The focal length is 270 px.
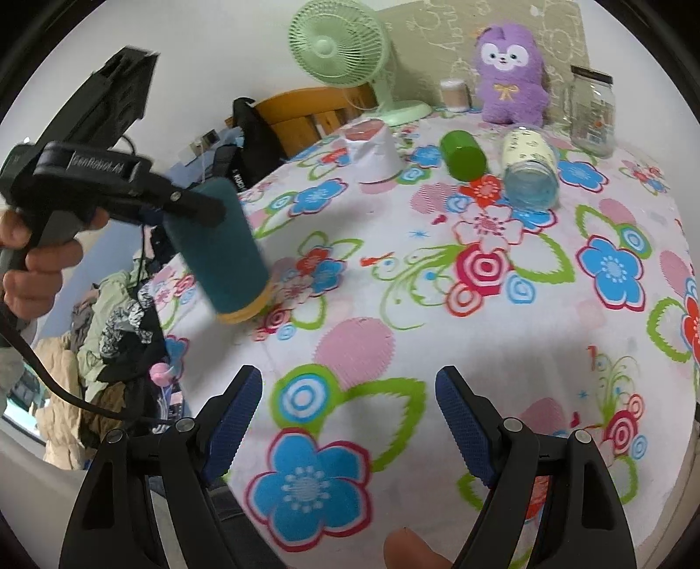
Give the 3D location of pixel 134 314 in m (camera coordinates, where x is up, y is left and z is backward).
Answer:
(-0.053, 0.762, -0.737)

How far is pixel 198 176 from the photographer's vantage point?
115.1 centimetres

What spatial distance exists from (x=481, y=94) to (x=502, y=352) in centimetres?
47.4

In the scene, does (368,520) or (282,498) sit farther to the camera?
(282,498)

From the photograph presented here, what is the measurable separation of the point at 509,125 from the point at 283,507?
1.977ft

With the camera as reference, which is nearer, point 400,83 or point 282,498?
point 282,498

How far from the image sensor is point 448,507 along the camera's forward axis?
0.108 m

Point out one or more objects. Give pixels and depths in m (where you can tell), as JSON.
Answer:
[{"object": "cup", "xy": [218, 249], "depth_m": 0.171}, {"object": "green fan", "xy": [345, 57]}]

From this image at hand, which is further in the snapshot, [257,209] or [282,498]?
[257,209]

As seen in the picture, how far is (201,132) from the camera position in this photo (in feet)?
3.586

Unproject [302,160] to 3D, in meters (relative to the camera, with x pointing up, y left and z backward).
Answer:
(0.283, 0.094, -0.494)

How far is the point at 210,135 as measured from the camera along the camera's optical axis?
1.127 metres

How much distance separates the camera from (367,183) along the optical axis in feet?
1.106

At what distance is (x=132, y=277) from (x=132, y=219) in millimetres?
1253

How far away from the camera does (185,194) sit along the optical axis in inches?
5.19

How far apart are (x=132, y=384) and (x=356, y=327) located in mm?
883

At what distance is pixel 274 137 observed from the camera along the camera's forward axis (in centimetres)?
96.2

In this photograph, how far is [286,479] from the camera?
14.7cm
